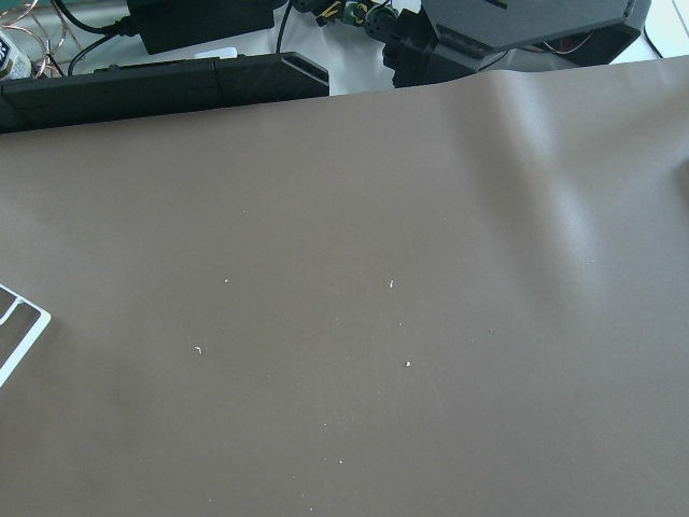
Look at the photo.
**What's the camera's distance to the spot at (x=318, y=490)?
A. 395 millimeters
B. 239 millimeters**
A

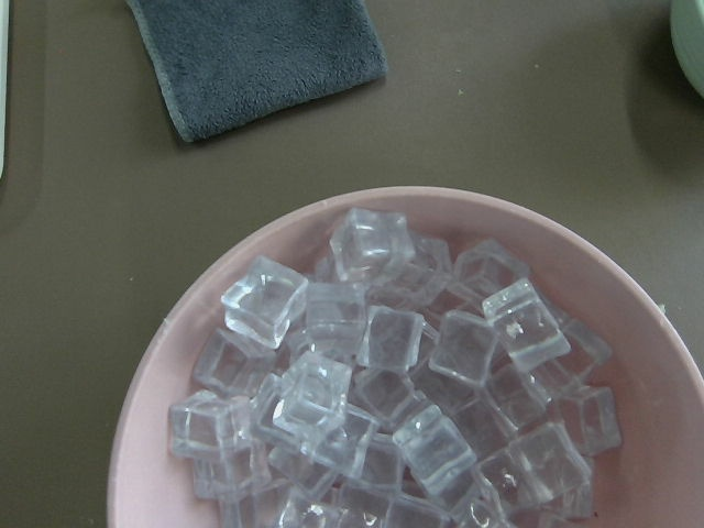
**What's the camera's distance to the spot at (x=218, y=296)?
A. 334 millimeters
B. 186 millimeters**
B

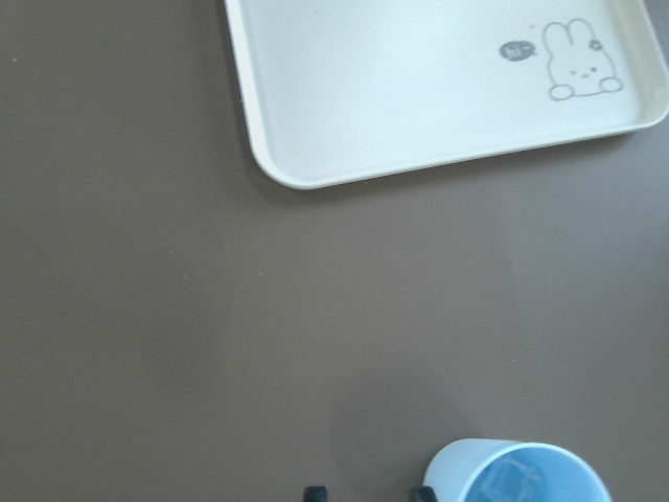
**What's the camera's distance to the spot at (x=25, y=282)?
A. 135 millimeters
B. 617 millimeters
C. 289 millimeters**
C

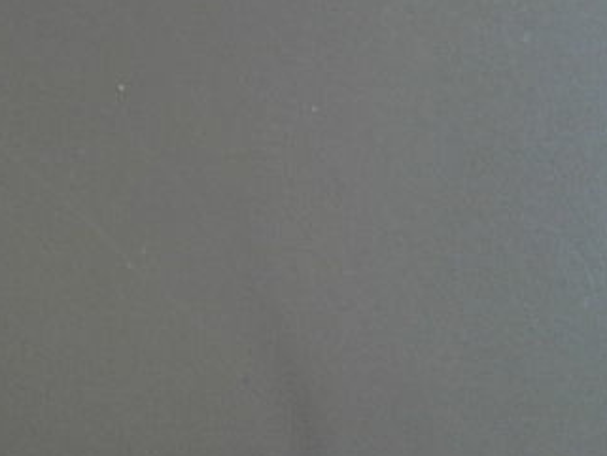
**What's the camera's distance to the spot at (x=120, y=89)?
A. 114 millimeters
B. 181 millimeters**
B

